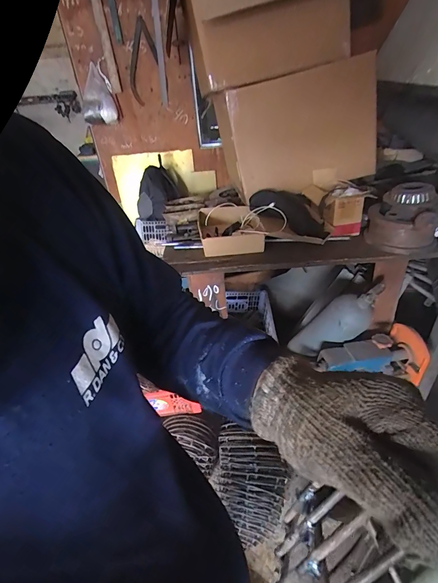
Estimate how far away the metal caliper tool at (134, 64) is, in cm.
158.0
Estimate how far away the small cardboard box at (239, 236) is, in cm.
122.8
